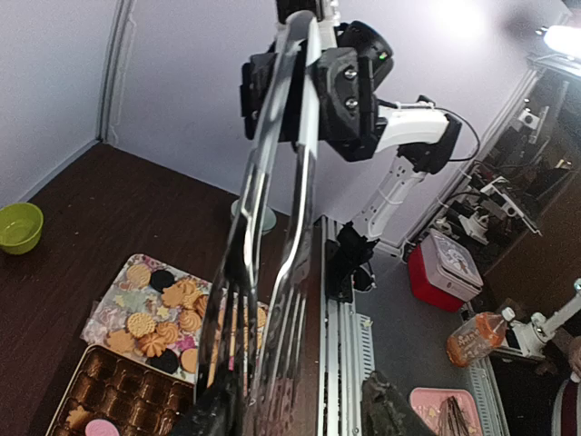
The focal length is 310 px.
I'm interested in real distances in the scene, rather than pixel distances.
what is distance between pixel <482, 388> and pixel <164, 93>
About 117.3 cm.
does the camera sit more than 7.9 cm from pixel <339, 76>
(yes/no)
Yes.
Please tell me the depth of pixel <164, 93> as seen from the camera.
About 72.2 cm.
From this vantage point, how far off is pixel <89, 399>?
About 30.3 cm.
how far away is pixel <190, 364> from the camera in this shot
About 43.2 cm.
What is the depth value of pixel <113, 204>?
About 60.6 cm.
